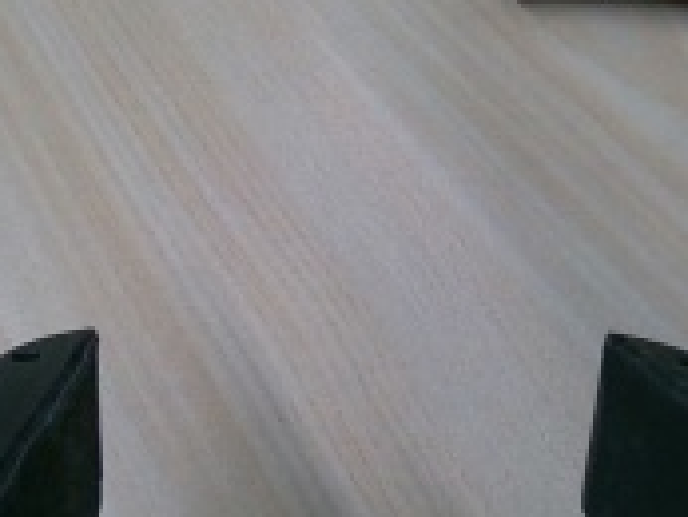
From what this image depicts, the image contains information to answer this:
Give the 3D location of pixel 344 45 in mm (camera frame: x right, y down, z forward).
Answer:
(-1, -43, 178)

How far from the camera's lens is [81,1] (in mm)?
184

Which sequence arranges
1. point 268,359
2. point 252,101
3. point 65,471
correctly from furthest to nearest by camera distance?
point 252,101
point 268,359
point 65,471

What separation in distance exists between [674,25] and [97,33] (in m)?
0.12

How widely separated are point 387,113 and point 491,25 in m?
0.03

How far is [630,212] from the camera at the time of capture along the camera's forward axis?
0.16 meters

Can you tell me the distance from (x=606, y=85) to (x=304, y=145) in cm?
5.9

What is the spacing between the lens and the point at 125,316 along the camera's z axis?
0.498 feet

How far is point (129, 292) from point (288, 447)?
41mm

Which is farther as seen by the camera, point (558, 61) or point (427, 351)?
point (558, 61)

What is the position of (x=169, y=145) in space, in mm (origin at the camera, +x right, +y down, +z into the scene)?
(-34, -22, 168)

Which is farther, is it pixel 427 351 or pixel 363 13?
pixel 363 13

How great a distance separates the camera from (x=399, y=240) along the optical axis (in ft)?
0.52

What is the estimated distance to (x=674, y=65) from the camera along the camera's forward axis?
0.18 meters

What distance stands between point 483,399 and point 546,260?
0.094ft

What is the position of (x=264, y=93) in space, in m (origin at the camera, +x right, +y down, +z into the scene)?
(-0.016, -0.032, 0.173)

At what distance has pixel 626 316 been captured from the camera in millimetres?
153

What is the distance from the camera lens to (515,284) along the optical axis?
0.16 meters

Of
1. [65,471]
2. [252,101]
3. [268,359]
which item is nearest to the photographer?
[65,471]

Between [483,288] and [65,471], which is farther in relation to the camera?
[483,288]

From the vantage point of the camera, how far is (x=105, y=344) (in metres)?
0.15

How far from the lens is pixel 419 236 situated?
6.28 inches

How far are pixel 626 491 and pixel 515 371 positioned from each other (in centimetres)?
5.6
